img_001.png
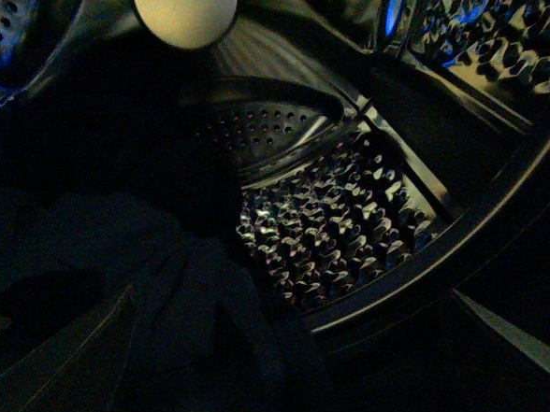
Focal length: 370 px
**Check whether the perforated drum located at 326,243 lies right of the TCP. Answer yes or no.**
yes

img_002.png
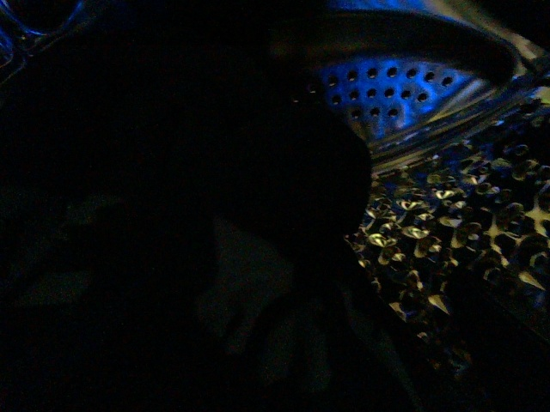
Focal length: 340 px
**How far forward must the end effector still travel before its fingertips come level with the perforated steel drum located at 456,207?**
about 18.2 cm

